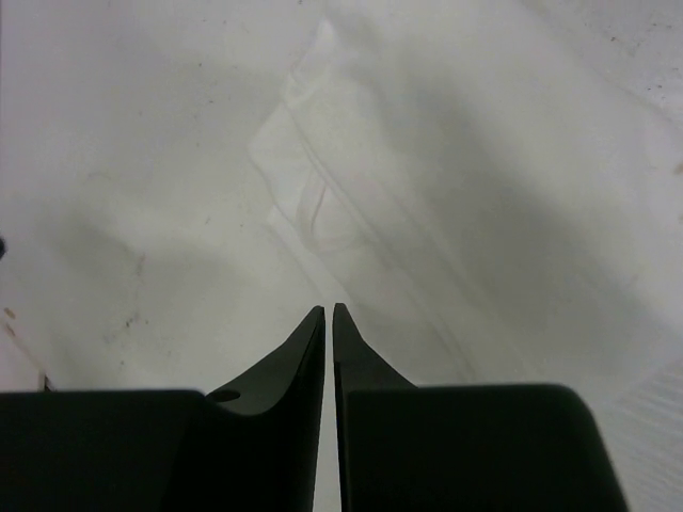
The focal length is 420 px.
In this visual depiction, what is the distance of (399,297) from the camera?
17.9 cm

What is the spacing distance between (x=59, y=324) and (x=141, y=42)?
0.266 m

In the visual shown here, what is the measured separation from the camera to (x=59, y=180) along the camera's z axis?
36.1cm

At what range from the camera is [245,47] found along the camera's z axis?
220 mm

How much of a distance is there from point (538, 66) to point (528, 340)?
0.313 ft

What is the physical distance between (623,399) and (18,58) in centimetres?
52.8

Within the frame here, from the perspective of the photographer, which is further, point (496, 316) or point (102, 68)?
point (102, 68)

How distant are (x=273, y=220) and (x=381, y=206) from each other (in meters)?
0.064

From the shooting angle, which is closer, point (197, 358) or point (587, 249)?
point (587, 249)

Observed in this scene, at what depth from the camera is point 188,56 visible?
0.813 feet

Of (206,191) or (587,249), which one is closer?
(587,249)

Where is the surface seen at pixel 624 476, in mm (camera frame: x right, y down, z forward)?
(93, 71, 137)

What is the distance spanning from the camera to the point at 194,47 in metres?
0.243

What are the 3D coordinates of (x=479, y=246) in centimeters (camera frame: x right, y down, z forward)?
(5.1, -0.5, 15.8)

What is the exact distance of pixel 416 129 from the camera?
16.9 cm

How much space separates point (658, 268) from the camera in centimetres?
12.7

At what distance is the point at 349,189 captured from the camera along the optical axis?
0.189 metres

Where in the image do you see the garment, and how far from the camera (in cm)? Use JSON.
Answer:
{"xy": [427, 213], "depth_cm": 16.9}
